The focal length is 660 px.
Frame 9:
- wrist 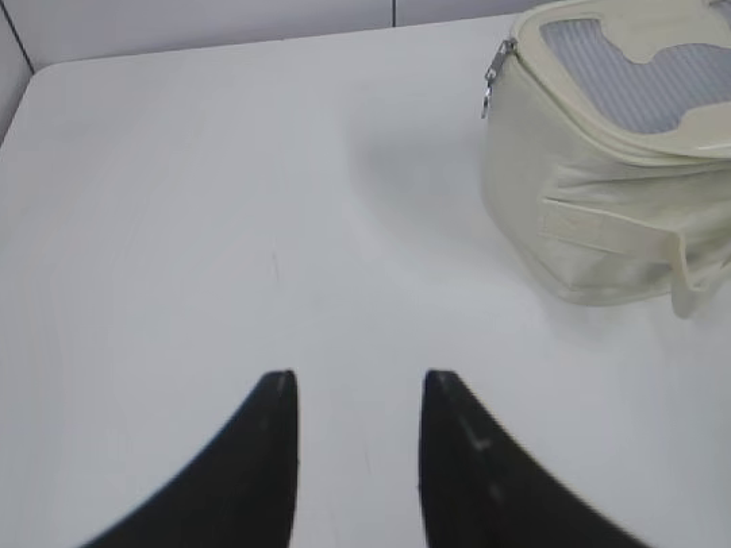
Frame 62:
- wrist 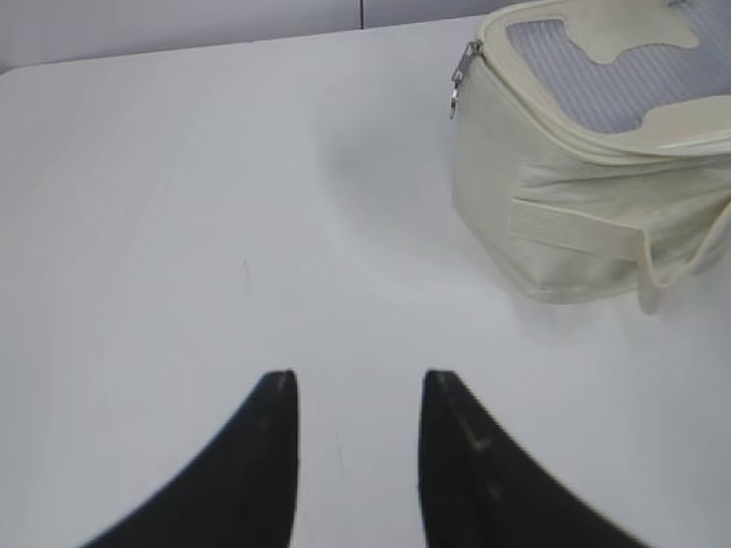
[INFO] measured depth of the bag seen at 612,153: 35 cm
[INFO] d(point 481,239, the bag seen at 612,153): 14 cm
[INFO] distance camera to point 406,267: 47 cm
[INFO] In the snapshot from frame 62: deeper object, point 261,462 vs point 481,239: point 481,239
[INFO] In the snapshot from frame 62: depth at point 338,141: 57 cm
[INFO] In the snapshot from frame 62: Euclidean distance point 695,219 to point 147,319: 35 cm
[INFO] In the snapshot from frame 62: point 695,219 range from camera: 40 cm
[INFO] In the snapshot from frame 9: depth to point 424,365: 42 cm
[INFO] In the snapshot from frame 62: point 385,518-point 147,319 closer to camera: point 385,518
